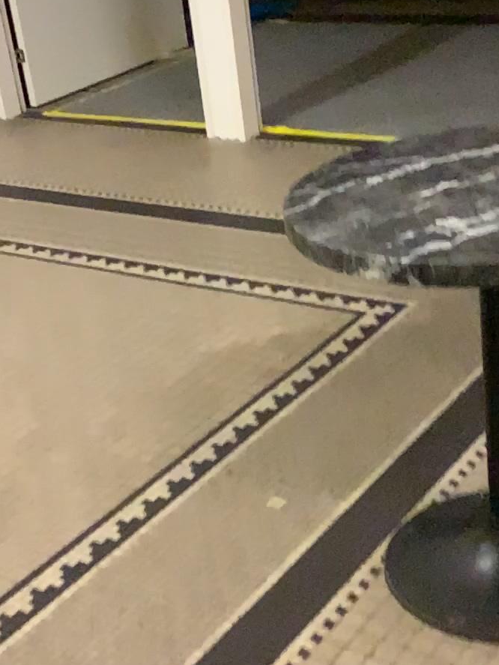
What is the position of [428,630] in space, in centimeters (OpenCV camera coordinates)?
(29, 49, 196)

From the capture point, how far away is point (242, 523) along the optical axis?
2.32m

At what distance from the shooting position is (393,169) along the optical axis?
6.13 feet

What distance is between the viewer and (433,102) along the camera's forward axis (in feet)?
15.7

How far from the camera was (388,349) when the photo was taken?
2.89 meters

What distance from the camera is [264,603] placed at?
209 cm

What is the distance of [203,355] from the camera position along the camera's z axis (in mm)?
2998

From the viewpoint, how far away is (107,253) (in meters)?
3.72

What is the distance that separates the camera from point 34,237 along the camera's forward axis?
3957 mm

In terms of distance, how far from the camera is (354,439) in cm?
255
